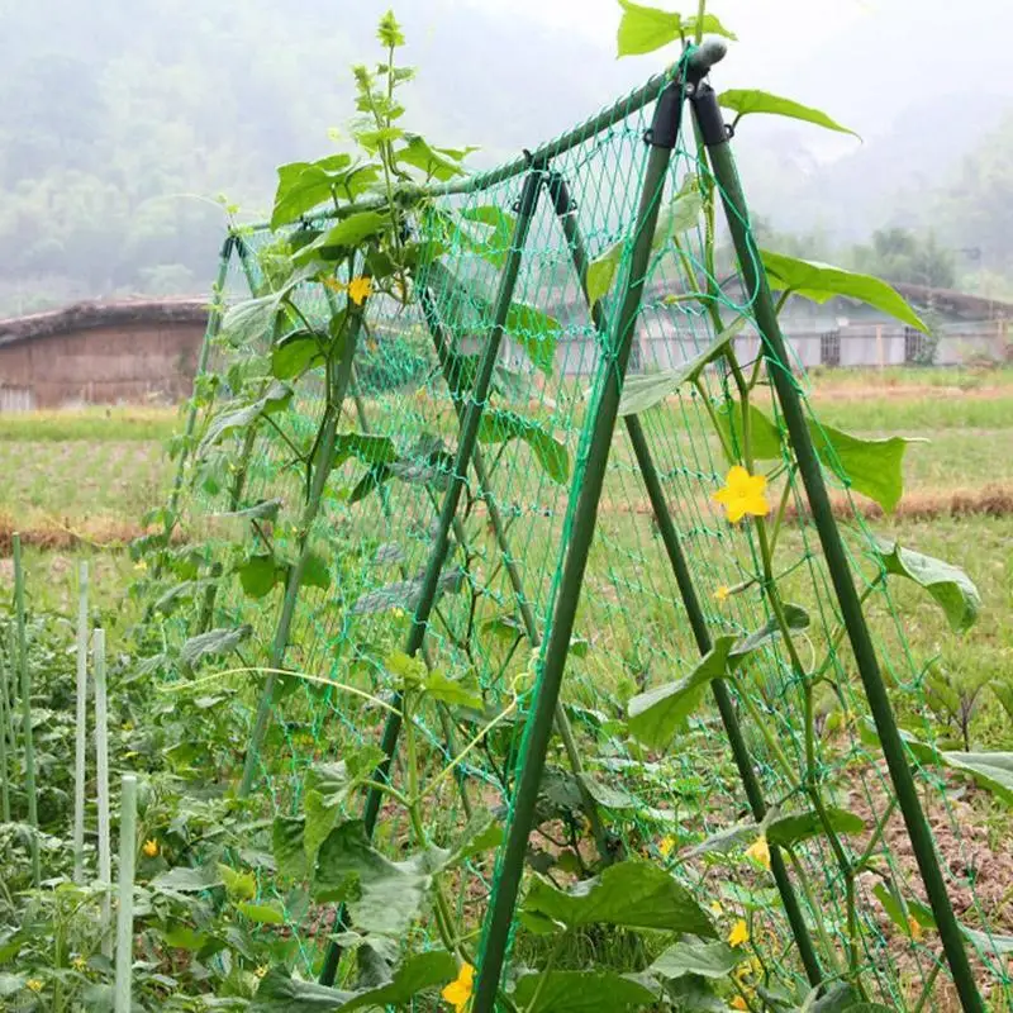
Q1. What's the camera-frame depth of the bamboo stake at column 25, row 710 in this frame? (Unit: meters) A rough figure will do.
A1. 4.4 m

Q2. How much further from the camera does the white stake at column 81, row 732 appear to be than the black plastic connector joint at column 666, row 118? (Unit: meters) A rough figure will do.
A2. 0.8 m

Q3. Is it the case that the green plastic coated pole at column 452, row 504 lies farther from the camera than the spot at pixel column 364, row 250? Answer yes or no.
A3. No

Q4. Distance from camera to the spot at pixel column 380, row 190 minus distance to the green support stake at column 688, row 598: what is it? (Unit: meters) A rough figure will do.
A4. 0.9 m

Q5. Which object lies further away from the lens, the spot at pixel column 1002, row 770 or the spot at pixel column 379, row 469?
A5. The spot at pixel column 379, row 469

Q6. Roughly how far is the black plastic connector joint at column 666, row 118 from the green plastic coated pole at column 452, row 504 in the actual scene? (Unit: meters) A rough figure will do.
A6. 1.1 m

